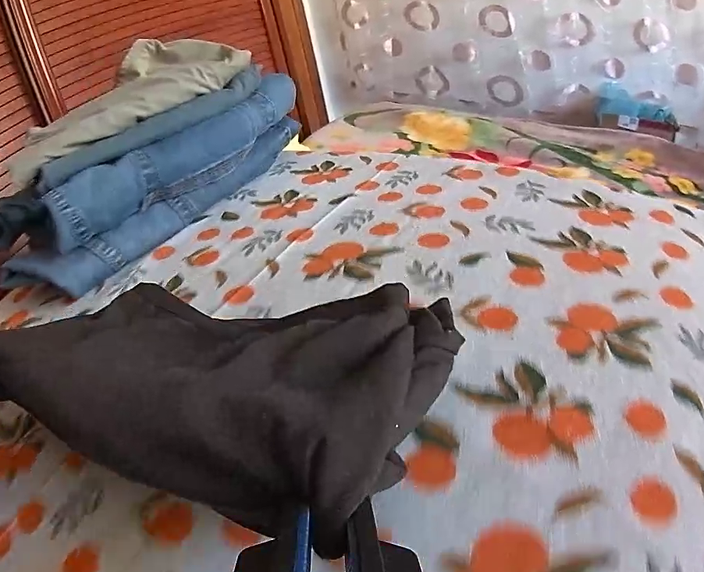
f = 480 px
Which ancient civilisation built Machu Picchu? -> Machu Picchu was built by the Inca civilisation in the 15th century.
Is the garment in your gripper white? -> No, the garment in your gripper is dark.
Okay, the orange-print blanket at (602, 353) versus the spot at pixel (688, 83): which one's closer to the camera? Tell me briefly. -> That's the orange-print blanket at (602, 353).
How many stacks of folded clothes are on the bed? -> There is one stack of folded clothes.
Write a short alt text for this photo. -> A gripper holds a dark garment over a bed covered in a fruit-patterned sheet, with folded clothes piled nearby.
